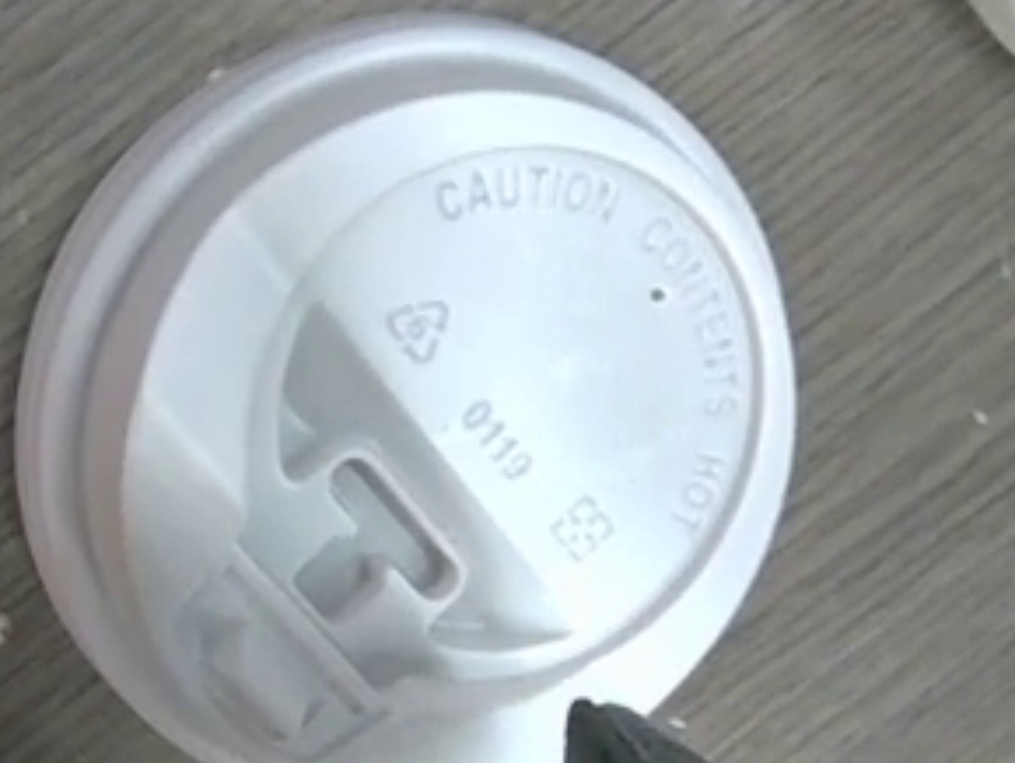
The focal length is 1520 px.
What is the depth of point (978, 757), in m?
0.218
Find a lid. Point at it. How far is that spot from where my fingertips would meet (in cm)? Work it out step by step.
Where the fingertips would meet: pixel (272, 730), depth: about 14.9 cm
Lid: pixel (404, 379), depth: about 15.6 cm
Ahead = object depth - fingertip depth = 15.6 - 14.9 = 0.7 cm
Right of the fingertips: about 1.3 cm
Down from the fingertips: about -3.5 cm
Distance = sqrt(ahead^2 + right^2 + down^2) = sqrt(0.7^2 + 1.3^2 + (-3.5)^2) = 3.8 cm
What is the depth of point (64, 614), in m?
0.166
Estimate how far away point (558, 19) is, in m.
0.164
